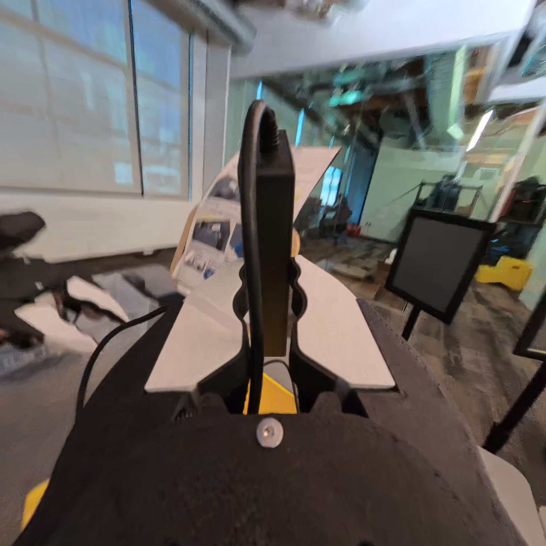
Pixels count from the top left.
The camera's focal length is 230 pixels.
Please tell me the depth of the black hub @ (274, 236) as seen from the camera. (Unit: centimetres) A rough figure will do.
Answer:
10 centimetres
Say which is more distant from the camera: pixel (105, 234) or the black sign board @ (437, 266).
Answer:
pixel (105, 234)
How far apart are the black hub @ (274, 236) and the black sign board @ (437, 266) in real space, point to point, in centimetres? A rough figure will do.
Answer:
80 centimetres
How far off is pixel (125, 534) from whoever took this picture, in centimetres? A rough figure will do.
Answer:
4 centimetres
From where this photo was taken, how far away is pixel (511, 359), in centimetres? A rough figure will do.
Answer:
201 centimetres
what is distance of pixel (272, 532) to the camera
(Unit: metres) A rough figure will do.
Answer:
0.04 metres
